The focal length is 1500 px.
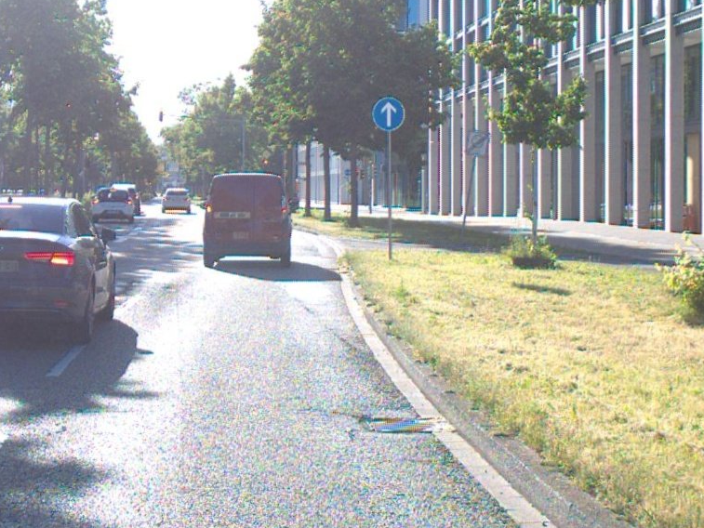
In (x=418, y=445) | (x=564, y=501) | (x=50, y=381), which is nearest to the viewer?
(x=564, y=501)

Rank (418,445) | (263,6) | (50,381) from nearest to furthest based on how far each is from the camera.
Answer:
(418,445), (50,381), (263,6)

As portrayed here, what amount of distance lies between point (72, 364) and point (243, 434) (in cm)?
380

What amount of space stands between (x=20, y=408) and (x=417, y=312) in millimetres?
6691

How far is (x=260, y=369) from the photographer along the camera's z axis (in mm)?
12964

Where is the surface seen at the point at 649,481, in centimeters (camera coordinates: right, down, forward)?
(137, 96, 717)

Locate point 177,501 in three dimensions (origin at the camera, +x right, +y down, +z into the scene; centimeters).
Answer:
(-86, 112, 742)

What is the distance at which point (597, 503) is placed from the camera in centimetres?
710

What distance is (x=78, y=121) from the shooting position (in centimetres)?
7567

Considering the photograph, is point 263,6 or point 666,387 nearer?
point 666,387

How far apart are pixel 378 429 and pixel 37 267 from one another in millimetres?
4628

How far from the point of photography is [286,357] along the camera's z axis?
1386 centimetres

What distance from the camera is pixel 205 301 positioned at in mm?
19748

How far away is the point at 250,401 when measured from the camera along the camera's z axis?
438 inches

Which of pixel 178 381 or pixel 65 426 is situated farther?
pixel 178 381

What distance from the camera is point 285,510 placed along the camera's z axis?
24.0ft

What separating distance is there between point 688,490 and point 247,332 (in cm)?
934

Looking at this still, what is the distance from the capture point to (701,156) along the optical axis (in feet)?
188

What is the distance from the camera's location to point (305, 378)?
487 inches

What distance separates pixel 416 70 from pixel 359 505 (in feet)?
157

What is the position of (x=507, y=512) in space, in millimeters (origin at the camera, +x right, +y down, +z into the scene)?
(757, 1160, 7539)

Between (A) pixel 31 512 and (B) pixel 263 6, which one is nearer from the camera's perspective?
(A) pixel 31 512

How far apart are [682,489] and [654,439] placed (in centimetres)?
139
